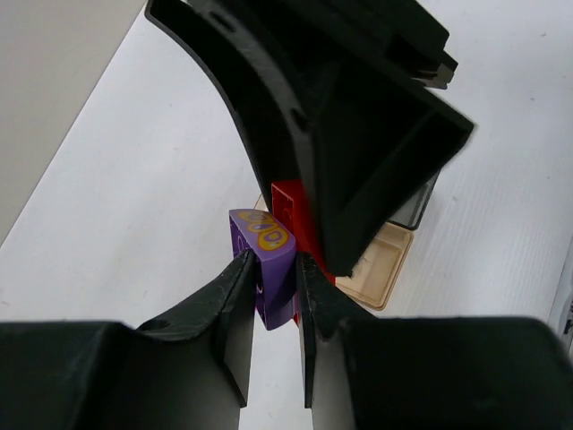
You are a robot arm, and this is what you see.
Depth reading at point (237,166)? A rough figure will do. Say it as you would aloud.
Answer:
forty-seven centimetres
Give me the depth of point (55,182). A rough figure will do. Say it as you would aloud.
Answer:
fifty-three centimetres
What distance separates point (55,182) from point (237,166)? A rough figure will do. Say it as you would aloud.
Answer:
thirty centimetres
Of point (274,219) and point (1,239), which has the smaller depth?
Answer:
point (274,219)
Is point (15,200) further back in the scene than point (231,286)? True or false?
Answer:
true
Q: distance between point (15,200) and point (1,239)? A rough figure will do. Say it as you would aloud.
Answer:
six centimetres
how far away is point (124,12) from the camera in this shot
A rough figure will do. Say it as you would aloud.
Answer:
fifty-eight centimetres
